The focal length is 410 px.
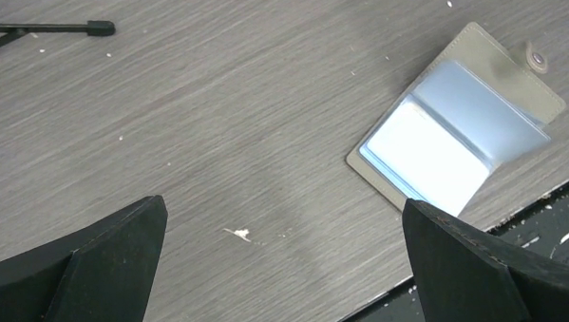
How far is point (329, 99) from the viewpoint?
0.352 m

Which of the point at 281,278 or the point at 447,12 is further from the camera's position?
the point at 447,12

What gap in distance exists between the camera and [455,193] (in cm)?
33.8

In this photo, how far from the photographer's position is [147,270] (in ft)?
0.437

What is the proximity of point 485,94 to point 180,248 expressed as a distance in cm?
26.4

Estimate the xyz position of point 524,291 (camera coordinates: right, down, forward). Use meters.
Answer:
(0.044, 0.024, 0.074)

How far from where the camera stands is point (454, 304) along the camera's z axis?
10.5cm

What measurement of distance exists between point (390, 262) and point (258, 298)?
0.368 ft

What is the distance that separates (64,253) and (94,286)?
0.038ft

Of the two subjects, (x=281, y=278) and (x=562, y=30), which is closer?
(x=281, y=278)

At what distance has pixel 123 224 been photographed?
0.376 ft

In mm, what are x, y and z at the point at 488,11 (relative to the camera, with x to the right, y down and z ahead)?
(188, -137, 369)

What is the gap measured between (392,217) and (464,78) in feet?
0.410

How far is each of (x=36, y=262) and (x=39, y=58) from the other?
12.60 inches

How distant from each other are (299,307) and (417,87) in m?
0.203

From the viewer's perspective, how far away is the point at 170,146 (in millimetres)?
341

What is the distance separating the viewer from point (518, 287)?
0.250ft

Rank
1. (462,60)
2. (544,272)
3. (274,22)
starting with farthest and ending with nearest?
(274,22)
(462,60)
(544,272)

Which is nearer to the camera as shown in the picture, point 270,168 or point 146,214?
point 146,214

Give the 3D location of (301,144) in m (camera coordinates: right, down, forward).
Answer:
(0.015, -0.014, 0.347)

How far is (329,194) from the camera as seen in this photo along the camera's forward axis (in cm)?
34.3

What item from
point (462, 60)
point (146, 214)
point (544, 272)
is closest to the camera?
point (544, 272)

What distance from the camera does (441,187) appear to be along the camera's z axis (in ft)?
1.109
